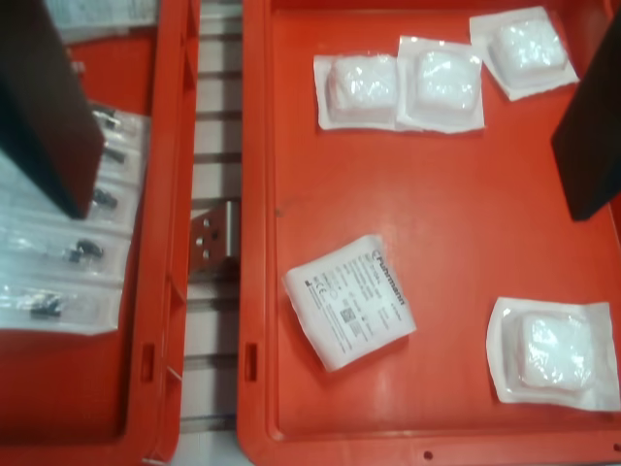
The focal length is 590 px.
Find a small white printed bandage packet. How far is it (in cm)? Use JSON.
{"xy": [347, 300], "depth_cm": 38.7}
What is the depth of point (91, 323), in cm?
39.3
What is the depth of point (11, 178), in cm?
39.4
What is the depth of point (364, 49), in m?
0.505
